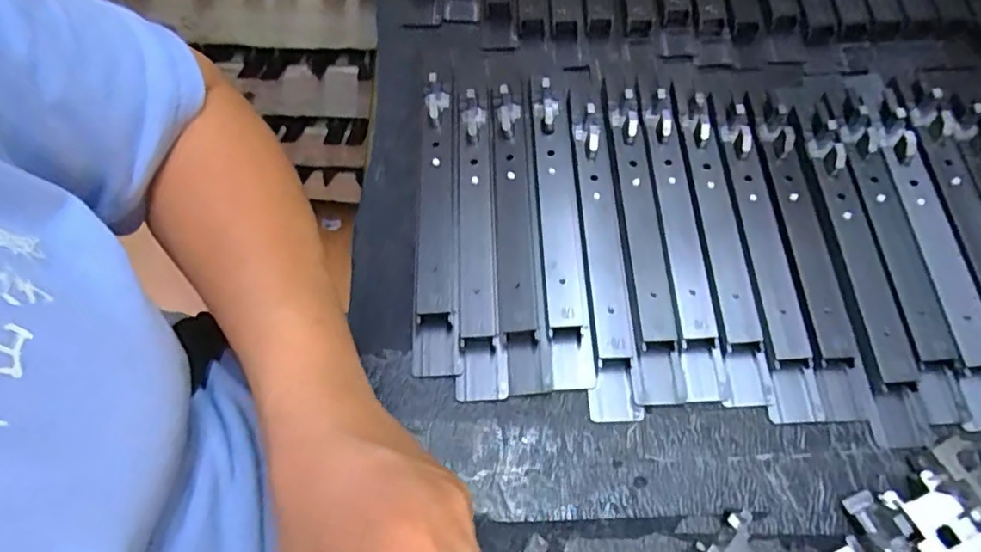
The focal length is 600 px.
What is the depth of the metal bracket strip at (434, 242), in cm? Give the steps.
Endpoints: (437, 72), (436, 376)
True size ≈ 16.3 cm
Size in the image = √((437 − 436)² + (376 − 72)²) = 304 px
Distance from the camera = focal length × true size ÷ size in the image = 600 × 16.3 ÷ 304 = 32.2 cm
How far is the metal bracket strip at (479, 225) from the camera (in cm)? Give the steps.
Endpoints: (483, 89), (481, 400)
True size ≈ 16.1 cm
Size in the image = √((483 − 481)² + (400 − 89)²) = 311 px
Distance from the camera = focal length × true size ÷ size in the image = 600 × 16.1 ÷ 311 = 31.1 cm
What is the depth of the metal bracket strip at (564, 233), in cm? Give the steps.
Endpoints: (544, 77), (574, 390)
True size ≈ 16.7 cm
Size in the image = √((574 − 544)² + (390 − 77)²) = 314 px
Distance from the camera = focal length × true size ÷ size in the image = 600 × 16.7 ÷ 314 = 31.9 cm
